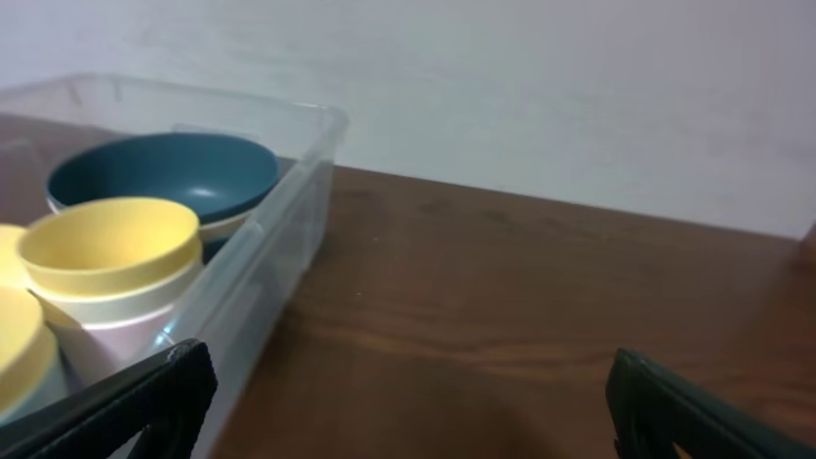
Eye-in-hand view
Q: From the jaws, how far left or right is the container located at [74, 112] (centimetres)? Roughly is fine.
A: 31 centimetres left
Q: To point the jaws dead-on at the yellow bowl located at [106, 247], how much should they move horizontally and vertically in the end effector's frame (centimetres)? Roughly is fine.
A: 16 centimetres left, 3 centimetres down
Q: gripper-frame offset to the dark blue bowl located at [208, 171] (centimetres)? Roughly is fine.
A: 19 centimetres left, 4 centimetres down, 31 centimetres forward
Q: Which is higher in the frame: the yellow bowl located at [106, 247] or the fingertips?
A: the yellow bowl located at [106, 247]
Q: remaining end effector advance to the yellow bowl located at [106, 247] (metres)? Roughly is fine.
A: 0.12 metres
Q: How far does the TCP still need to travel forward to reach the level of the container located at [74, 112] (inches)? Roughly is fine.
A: 13 inches
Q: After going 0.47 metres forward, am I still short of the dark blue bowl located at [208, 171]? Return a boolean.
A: false
